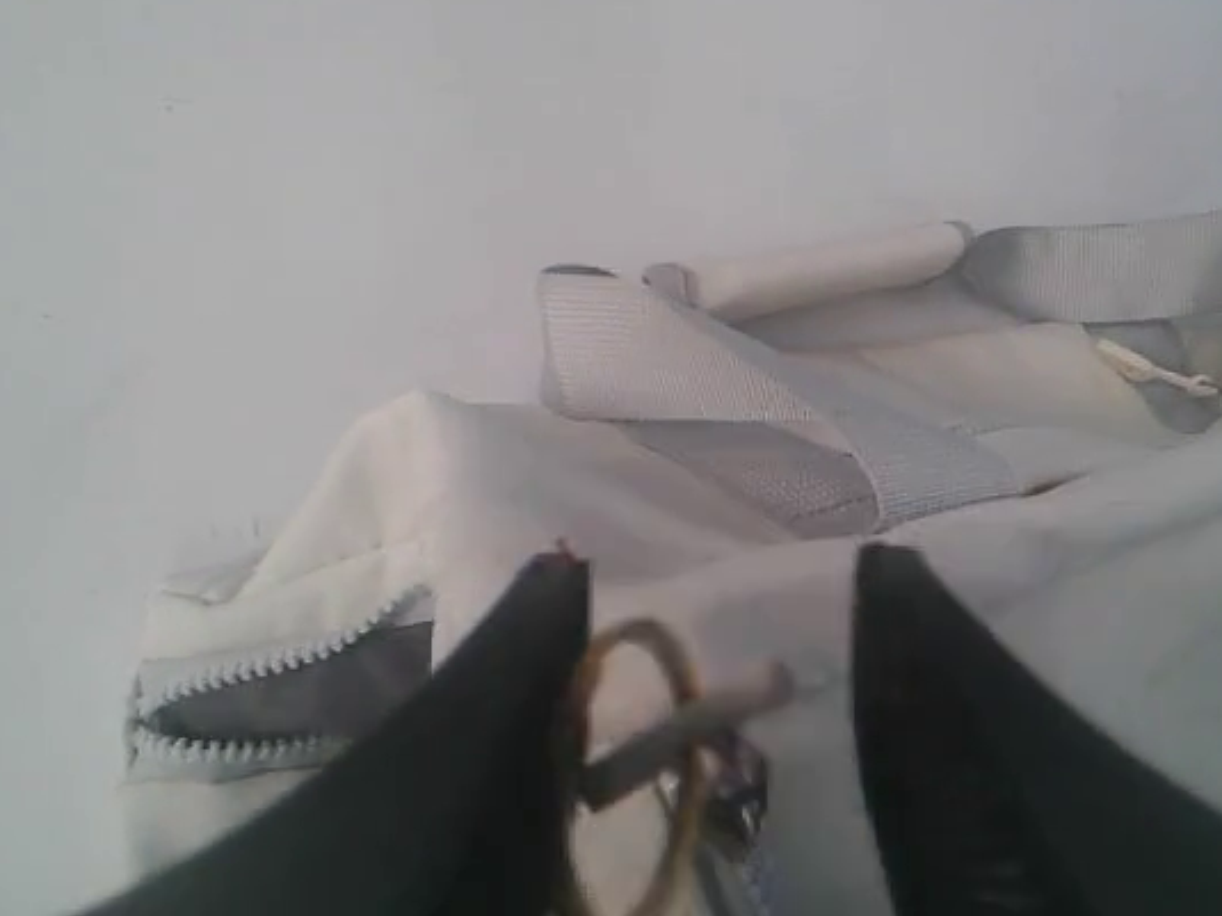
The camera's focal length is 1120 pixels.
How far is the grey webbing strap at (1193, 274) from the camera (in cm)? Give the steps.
True span ≈ 3.7 cm
Edge pixels: (1189, 217), (1197, 315)
Span in the image = sqrt((1197 - 1189)^2 + (315 - 217)^2) = 98 px
Depth = focal length * true span / span in the image = 1120 * 3.7 / 98 = 42.3 cm
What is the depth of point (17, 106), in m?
0.331
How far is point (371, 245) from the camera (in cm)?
36.4
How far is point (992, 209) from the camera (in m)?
0.462
